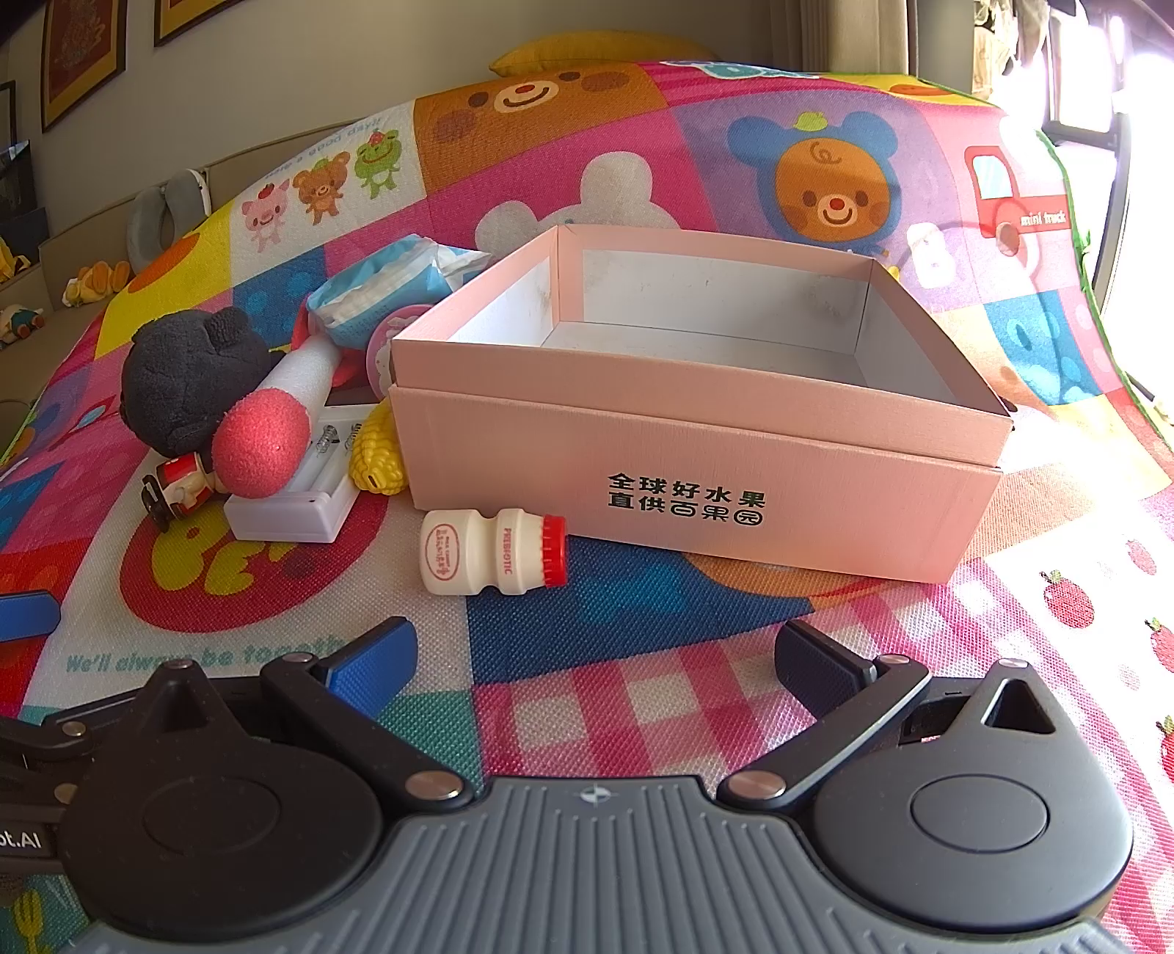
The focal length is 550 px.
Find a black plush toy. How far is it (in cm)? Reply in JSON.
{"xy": [193, 362], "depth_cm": 18.0}
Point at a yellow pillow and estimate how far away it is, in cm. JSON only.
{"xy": [588, 48], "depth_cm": 70.2}
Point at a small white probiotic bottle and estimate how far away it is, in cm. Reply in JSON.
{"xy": [515, 551], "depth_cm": 15.1}
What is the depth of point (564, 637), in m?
0.15
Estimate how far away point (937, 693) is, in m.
0.07
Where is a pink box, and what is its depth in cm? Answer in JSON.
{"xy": [698, 392], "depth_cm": 14.3}
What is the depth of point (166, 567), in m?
0.17
